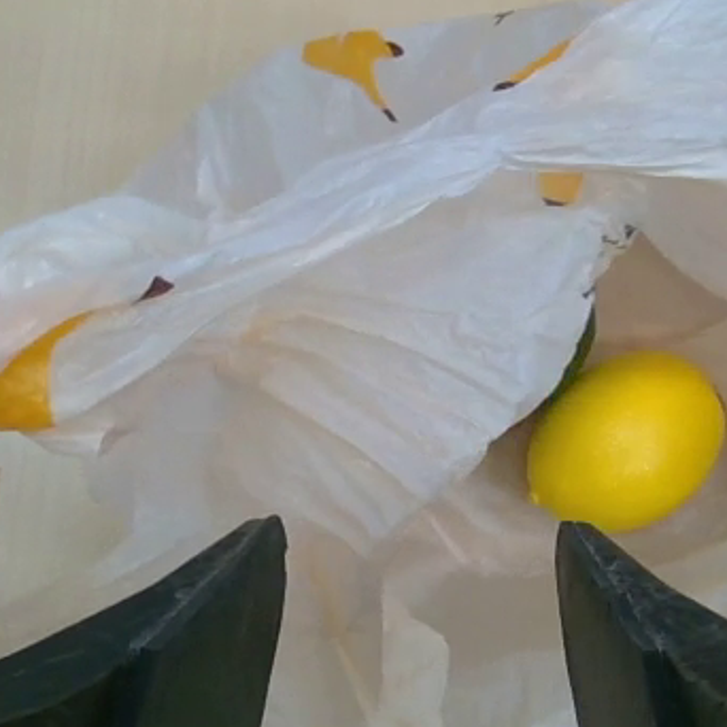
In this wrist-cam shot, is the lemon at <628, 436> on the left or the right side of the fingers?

Right.

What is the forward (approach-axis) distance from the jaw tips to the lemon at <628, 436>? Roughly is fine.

~5 inches.

